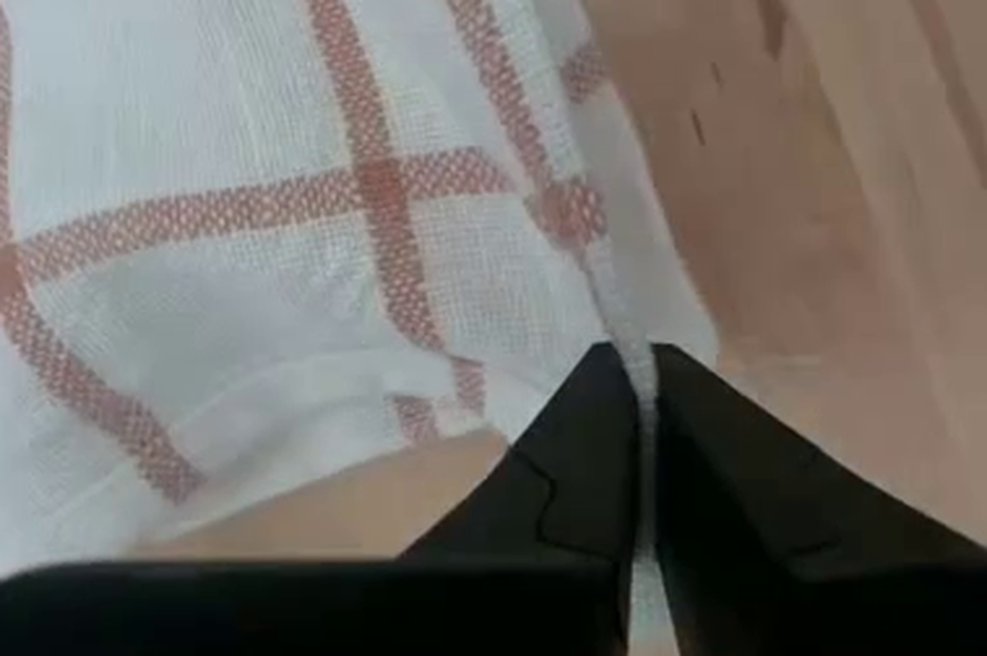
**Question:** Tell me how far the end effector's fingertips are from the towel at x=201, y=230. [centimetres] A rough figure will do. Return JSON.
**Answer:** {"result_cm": 8}

